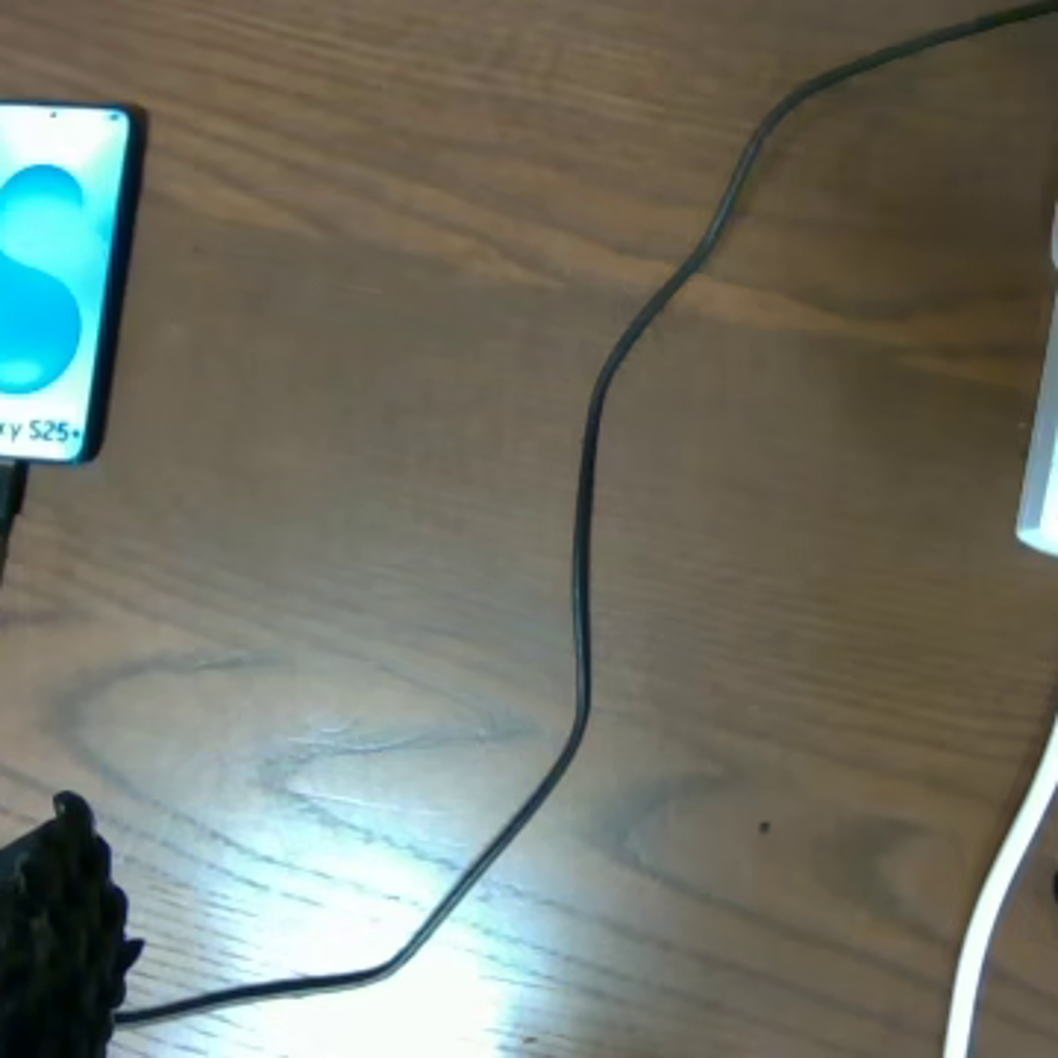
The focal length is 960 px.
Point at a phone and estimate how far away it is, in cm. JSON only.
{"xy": [57, 151], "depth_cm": 40.9}
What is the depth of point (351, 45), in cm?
41.5
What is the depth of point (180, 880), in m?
0.39
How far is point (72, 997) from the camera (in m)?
0.09
